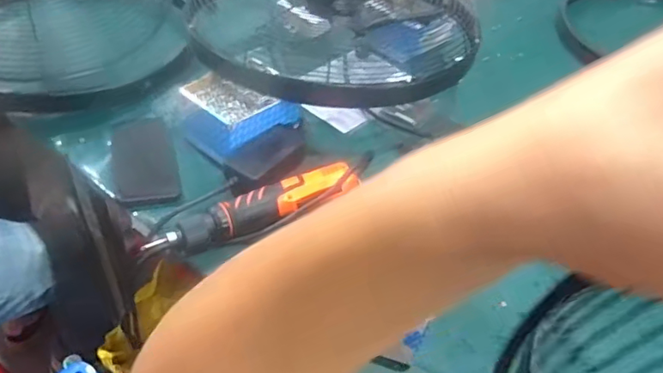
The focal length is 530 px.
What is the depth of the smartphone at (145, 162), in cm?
69.6
